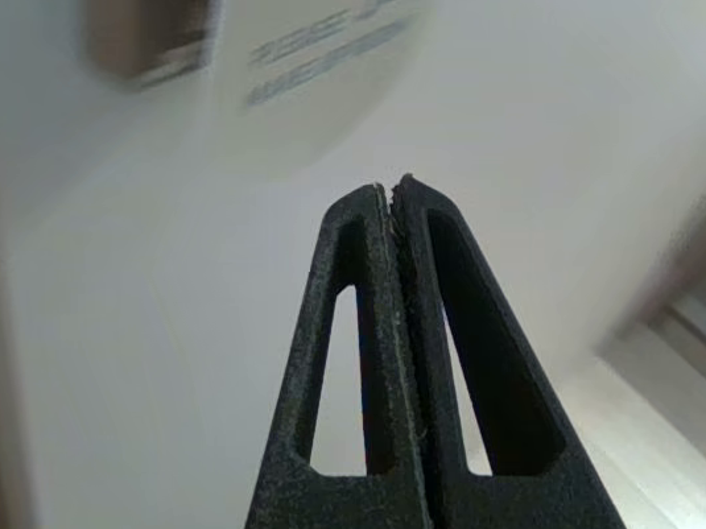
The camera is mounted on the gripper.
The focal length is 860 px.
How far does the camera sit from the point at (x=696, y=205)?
107.3 centimetres
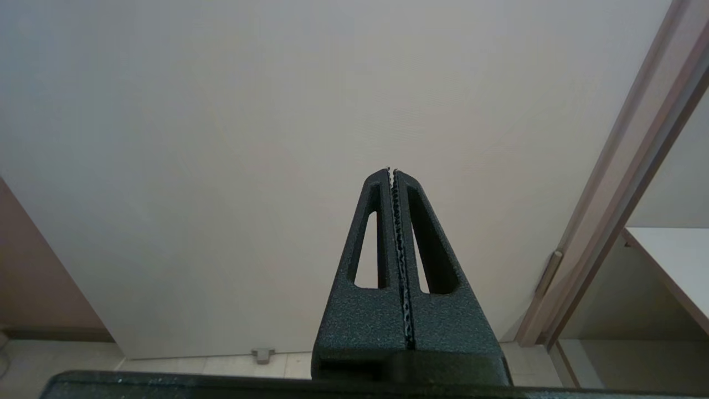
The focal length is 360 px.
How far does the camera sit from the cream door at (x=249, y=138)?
50.5 centimetres
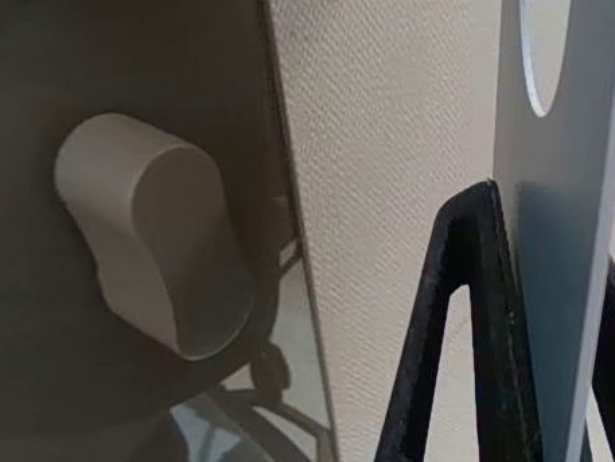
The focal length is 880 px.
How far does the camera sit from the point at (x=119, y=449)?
19.3 centimetres
